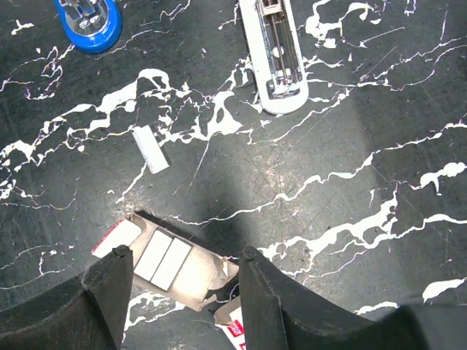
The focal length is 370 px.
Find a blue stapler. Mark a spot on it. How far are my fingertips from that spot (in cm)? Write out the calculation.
Where the fingertips would meet: at (183, 253), depth ~ 14.9 cm
Blue stapler: at (92, 23), depth ~ 23.6 cm
Forward = object depth - fingertip depth = 23.6 - 14.9 = 8.7 cm
Right of the fingertips ~ -6.3 cm
Down from the fingertips ~ -13.6 cm
Distance = sqrt(forward**2 + right**2 + down**2) = sqrt(8.7**2 + (-6.3)**2 + (-13.6)**2) = 17.3 cm
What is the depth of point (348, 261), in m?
0.237
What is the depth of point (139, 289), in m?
0.249
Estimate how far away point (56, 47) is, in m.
0.247
